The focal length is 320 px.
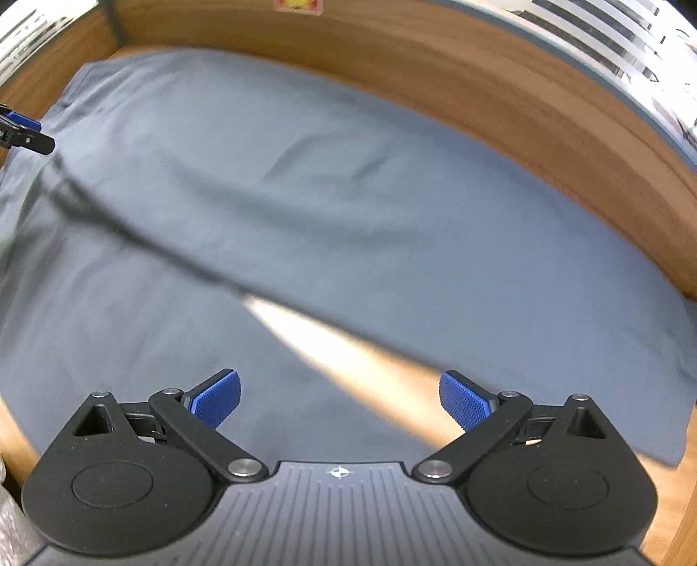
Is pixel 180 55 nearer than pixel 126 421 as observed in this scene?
No

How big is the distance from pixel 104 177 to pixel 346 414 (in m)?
0.287

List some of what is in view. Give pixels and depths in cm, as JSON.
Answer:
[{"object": "garment", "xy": [304, 152], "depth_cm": 23.2}]

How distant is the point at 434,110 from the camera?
0.243 metres

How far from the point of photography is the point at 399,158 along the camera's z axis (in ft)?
0.759

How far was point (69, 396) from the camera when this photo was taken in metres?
0.169

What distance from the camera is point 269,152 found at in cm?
23.2

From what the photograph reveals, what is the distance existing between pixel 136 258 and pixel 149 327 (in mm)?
57

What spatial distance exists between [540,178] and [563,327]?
0.431 ft

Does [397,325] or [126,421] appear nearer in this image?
[126,421]

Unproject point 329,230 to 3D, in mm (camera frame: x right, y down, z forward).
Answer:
(-5, -46, 209)

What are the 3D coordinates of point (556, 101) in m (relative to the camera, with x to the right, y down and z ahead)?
(0.163, -0.148, 0.168)

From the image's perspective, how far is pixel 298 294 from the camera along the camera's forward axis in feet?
0.642

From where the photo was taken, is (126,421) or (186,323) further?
(186,323)

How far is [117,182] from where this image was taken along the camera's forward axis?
226 millimetres

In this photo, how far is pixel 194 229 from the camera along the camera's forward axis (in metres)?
0.208

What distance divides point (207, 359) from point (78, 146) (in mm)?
302

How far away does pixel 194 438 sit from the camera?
0.216 ft
